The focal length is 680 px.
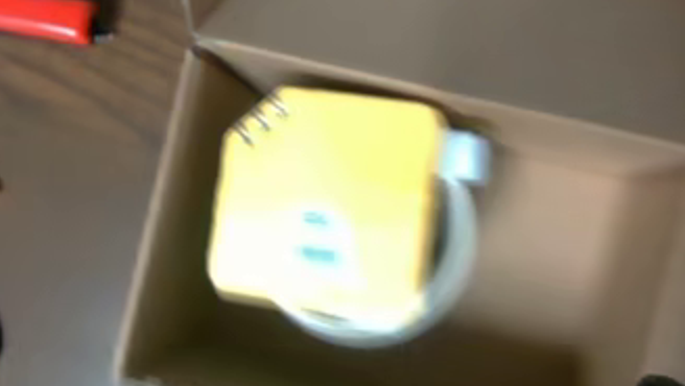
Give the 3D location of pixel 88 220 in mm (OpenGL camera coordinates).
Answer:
(-140, -15, -365)

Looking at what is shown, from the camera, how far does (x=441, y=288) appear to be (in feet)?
0.857

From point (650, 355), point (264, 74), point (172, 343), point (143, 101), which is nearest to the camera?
point (650, 355)

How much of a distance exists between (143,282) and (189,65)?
85 mm

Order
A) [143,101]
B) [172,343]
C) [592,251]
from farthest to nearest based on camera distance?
[143,101], [592,251], [172,343]

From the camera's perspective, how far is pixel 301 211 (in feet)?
0.827

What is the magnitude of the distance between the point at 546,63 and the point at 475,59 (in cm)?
2.6

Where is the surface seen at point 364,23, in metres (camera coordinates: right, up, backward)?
(0.008, 0.067, -0.270)

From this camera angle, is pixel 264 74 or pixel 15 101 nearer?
pixel 264 74

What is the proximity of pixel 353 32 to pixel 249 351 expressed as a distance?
17.6 centimetres

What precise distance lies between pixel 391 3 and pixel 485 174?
0.336 feet

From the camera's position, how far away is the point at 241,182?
0.255 meters

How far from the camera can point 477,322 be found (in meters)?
0.338

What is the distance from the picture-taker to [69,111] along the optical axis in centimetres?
36.8

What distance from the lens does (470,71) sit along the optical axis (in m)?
0.251

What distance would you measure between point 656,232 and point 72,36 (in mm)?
287

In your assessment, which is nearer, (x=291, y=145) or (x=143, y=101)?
(x=291, y=145)

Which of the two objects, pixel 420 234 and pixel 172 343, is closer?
pixel 420 234

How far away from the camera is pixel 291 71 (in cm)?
26.1

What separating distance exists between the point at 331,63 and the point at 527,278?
0.154m

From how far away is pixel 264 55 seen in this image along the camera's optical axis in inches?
10.05

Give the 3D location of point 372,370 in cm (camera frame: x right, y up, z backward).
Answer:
(1.4, -8.9, -34.3)

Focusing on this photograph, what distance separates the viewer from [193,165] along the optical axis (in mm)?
270
